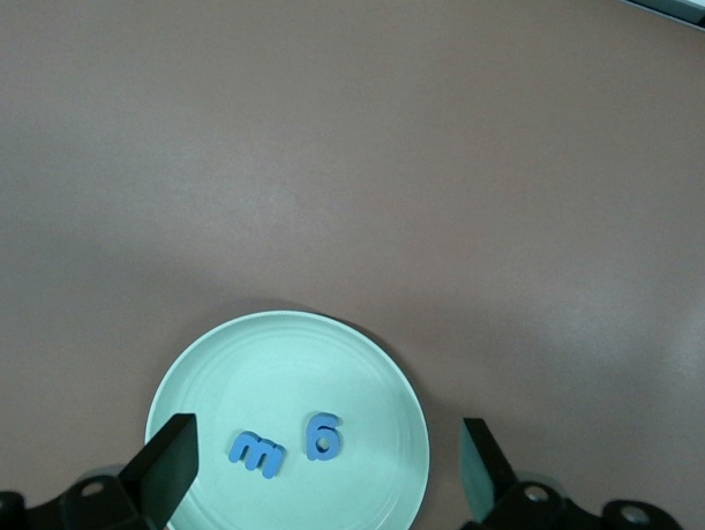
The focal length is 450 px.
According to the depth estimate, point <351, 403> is thirty-three centimetres from the camera.
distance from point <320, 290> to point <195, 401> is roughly twelve centimetres
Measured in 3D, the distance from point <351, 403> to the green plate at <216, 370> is ten centimetres.
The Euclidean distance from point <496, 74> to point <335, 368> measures twenty-five centimetres.
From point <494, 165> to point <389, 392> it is eighteen centimetres.
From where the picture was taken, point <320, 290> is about thirty-three centimetres away.
